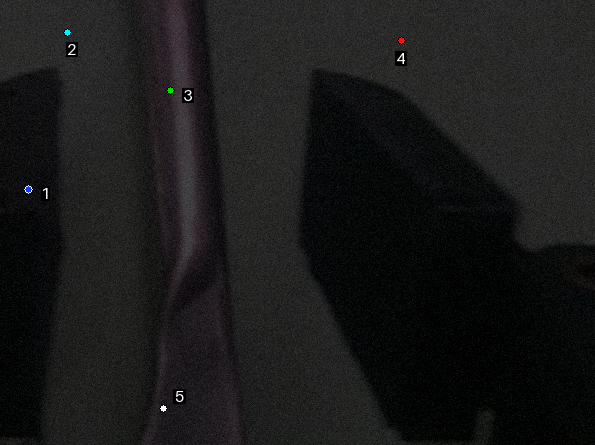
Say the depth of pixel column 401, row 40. 166 millimeters from the camera.
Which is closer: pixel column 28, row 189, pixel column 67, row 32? Pixel column 28, row 189, it seems.
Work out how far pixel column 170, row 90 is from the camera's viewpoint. Maybe 134 millimeters.
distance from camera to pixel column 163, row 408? 115 millimeters from the camera.
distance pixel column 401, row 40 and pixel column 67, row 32 roughly 67 millimeters
